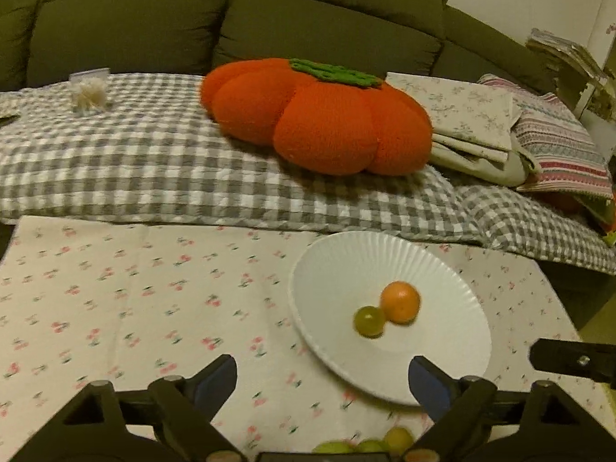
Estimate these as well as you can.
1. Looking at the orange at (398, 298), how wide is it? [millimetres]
Approximately 42 mm.
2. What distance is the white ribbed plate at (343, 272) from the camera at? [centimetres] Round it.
Maybe 36 cm.
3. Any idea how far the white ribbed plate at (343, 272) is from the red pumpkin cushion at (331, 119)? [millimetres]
approx 184 mm
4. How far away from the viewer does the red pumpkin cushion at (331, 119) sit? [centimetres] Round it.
The camera is 37 cm from the red pumpkin cushion at (331, 119).
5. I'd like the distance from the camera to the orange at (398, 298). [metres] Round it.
The orange at (398, 298) sits about 0.33 m away.
